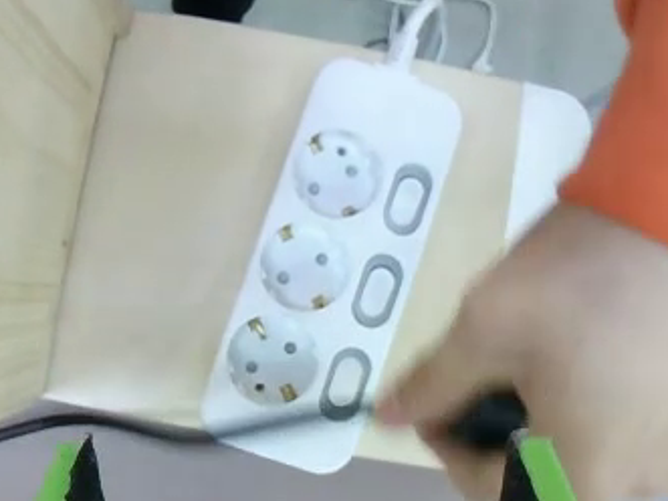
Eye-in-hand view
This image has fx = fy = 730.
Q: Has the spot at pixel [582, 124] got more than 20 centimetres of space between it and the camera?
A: Yes
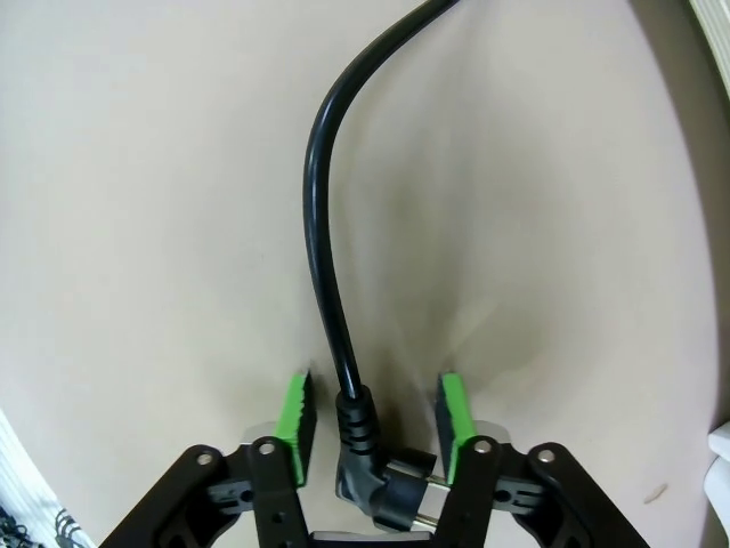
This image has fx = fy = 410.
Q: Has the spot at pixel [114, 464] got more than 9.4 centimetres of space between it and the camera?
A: Yes
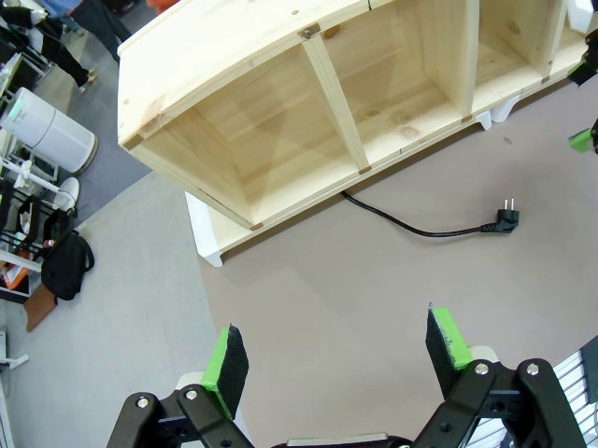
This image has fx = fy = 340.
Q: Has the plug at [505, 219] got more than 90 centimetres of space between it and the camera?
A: No
